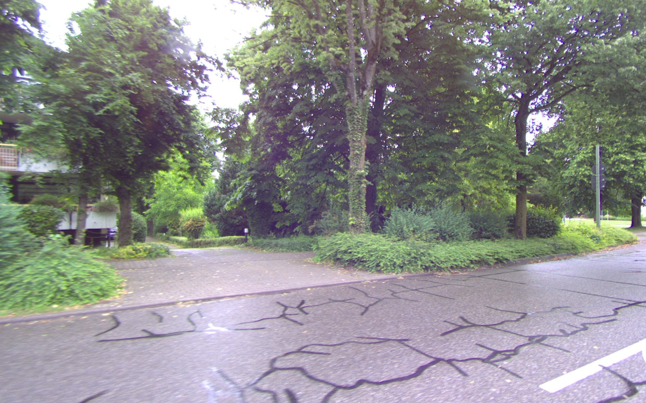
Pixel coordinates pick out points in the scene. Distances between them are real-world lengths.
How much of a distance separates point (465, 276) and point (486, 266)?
32.7 inches

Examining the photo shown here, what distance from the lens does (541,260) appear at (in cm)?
1206

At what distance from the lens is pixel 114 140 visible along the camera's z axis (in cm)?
1055

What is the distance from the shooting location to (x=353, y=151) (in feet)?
33.0

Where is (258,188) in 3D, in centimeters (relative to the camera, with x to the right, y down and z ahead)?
(-302, -61, 1651)

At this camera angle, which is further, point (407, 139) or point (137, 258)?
point (407, 139)

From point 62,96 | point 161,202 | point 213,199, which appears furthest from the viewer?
point 161,202

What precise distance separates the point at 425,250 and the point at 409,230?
64 centimetres

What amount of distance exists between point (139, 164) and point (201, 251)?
398 centimetres

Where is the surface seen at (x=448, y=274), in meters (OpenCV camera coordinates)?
(3.32, 1.86, 9.38)

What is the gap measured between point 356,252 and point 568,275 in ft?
16.7

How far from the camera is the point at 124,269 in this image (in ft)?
27.7

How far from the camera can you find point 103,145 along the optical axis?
33.0 feet

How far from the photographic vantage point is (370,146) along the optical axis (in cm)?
1351

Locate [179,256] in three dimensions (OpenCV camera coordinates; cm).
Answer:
(-435, 161, 1064)

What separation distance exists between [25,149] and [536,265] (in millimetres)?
13091

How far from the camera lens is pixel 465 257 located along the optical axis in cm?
1002

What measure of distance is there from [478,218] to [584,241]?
253 inches

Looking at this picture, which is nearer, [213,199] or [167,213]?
[213,199]

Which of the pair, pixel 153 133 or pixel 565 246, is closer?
pixel 153 133

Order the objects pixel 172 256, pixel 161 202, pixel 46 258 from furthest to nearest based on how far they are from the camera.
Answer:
pixel 161 202, pixel 172 256, pixel 46 258

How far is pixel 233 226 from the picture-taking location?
2394cm

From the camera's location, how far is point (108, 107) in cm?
878
